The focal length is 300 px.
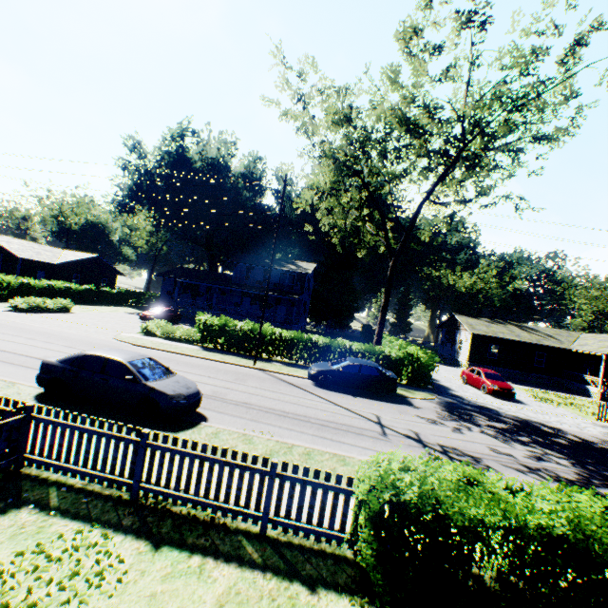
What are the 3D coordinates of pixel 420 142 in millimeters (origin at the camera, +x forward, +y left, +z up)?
(21000, -8039, 11189)

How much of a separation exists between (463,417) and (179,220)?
53.6m

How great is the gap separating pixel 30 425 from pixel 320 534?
5.99 m

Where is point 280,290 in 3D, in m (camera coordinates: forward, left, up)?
(41.31, 3.16, 1.87)

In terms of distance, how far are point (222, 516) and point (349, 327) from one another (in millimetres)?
60689

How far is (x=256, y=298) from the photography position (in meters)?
41.6

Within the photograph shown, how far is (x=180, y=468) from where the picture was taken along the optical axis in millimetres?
5668

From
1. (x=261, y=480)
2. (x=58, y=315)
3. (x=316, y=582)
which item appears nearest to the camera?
(x=316, y=582)

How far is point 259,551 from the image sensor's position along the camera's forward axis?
499 cm

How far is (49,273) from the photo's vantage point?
1545 inches

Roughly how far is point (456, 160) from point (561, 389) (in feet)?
95.3

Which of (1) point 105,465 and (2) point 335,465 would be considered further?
(2) point 335,465

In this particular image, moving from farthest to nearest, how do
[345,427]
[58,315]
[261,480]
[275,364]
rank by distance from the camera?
[58,315], [275,364], [345,427], [261,480]

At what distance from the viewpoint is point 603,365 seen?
28.8 meters

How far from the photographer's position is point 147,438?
5707mm

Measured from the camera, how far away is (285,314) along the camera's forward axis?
41.1 metres

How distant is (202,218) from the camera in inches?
2286

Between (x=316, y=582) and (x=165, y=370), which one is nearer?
(x=316, y=582)

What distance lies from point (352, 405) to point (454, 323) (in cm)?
3196

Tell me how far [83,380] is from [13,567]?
587 cm

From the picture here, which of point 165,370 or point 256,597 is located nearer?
point 256,597

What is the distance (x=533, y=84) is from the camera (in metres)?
16.0

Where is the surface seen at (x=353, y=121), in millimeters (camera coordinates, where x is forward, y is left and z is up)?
(19781, -3245, 11900)
